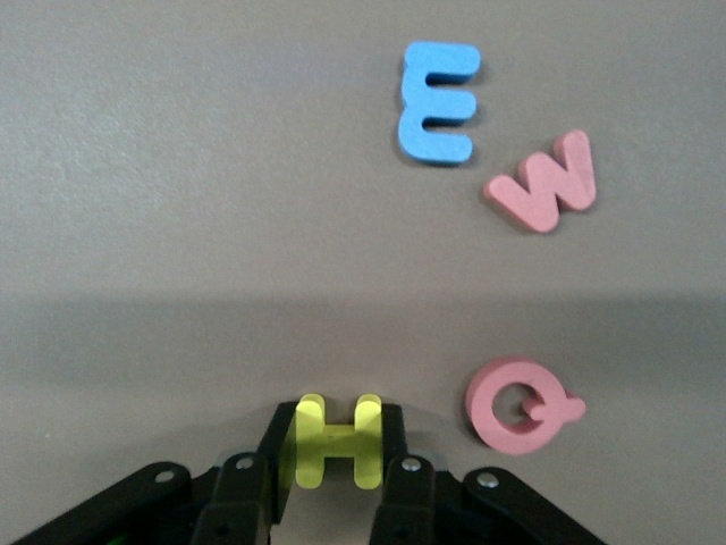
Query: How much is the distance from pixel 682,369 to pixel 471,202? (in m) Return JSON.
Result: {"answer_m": 0.096}
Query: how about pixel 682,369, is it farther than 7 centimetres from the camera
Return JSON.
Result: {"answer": true}
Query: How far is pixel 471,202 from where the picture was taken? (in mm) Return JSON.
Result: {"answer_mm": 149}
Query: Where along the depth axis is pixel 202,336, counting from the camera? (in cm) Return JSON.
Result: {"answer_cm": 15.4}
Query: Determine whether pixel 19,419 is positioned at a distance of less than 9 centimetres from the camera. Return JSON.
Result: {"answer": false}
